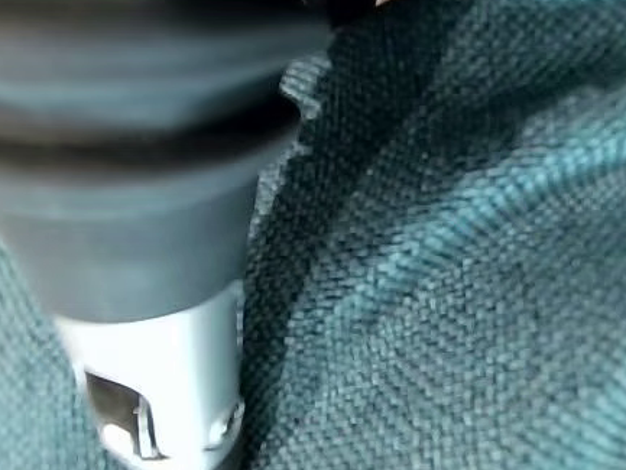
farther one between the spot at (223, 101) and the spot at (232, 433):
the spot at (232, 433)
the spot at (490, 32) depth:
7.6 centimeters
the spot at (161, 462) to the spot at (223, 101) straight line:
6.0 centimeters
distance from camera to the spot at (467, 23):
7.7 centimeters
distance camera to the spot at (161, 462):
7.7 centimeters
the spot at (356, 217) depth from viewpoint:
8.3 centimeters
